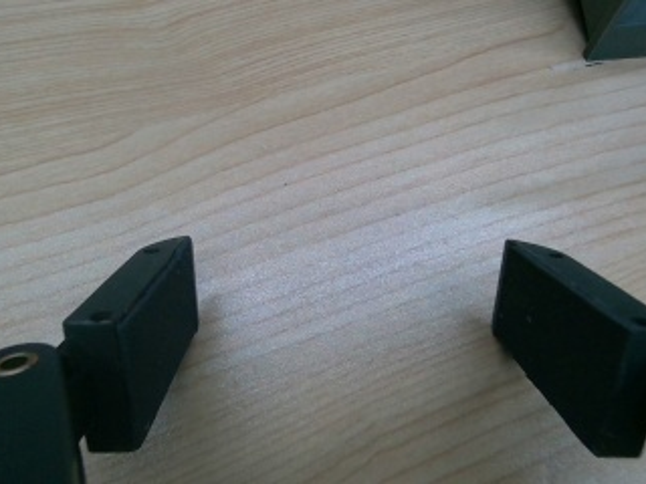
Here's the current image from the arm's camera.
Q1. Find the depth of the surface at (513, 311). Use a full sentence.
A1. From where the picture was taken, the surface at (513, 311) is about 8.9 cm away.

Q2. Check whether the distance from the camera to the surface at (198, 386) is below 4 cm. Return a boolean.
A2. False

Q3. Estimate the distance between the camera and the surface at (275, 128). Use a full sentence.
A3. From the viewpoint of this photo, the surface at (275, 128) is 13.8 cm away.

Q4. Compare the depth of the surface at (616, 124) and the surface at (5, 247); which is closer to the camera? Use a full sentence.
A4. The nearer to the camera, of the surface at (616, 124) and the surface at (5, 247), is the surface at (5, 247).

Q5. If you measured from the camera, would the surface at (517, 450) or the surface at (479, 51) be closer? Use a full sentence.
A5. Of the surface at (517, 450) and the surface at (479, 51), the shallower in depth is the surface at (517, 450).

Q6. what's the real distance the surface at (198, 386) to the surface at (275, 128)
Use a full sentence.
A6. A string stretched from the surface at (198, 386) to the surface at (275, 128) would measure 8.0 cm.

